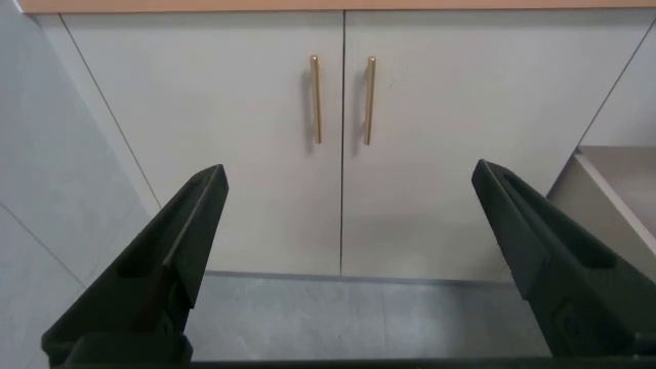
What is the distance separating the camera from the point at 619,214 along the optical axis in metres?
0.486

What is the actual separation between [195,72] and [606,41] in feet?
1.866

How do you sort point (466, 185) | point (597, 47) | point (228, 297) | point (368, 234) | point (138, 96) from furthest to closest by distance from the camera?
point (228, 297) > point (368, 234) > point (466, 185) > point (138, 96) > point (597, 47)

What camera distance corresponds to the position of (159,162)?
62.1 cm

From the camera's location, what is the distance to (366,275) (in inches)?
33.41

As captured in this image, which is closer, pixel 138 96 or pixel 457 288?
pixel 138 96

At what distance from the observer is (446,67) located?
0.466m

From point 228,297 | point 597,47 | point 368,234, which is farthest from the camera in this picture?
point 228,297

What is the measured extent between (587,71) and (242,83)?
497 mm

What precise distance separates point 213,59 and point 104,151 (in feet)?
0.932

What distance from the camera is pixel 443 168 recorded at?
59.6cm

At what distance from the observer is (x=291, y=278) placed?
0.963 metres

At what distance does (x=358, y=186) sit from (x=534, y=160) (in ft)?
1.029

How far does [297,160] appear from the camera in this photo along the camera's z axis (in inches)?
23.63

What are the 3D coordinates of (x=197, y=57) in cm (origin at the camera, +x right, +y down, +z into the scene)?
(-18.2, -18.4, 47.7)

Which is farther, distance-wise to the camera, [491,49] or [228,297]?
[228,297]

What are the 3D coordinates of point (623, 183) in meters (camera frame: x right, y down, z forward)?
(0.552, -0.003, 0.594)

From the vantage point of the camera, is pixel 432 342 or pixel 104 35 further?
pixel 432 342

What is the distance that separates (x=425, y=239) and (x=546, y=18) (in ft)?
1.527

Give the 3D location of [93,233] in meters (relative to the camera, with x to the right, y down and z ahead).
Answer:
(-0.399, 0.083, 0.572)

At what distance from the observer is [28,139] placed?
18.14 inches

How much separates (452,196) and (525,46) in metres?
0.290

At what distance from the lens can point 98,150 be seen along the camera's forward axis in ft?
1.889
